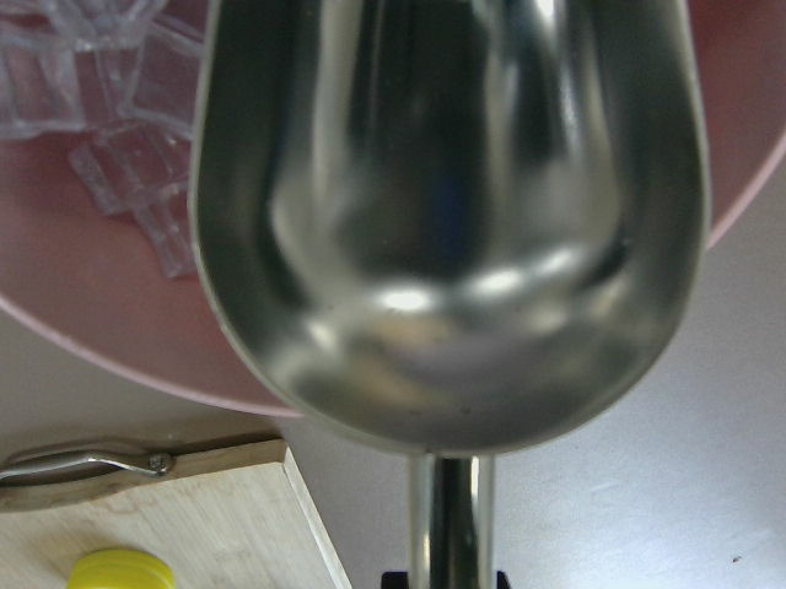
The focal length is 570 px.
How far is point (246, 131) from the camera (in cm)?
11.7
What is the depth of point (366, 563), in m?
0.375
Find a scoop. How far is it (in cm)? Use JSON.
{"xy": [448, 211], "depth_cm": 11.7}
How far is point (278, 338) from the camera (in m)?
0.110
